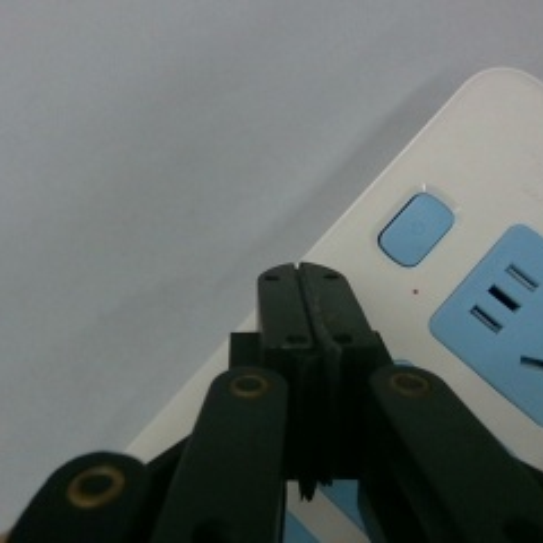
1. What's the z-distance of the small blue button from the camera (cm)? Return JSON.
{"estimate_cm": 12}
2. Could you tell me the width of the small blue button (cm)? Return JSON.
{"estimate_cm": 1}
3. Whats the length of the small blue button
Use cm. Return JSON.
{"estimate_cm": 2}
